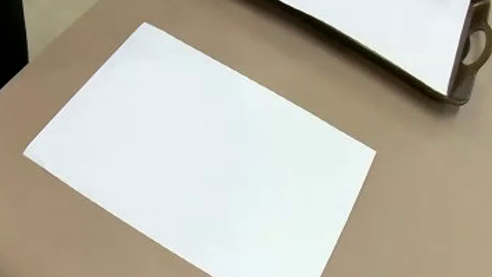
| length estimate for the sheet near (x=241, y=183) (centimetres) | 29 |
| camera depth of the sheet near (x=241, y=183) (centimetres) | 48 |
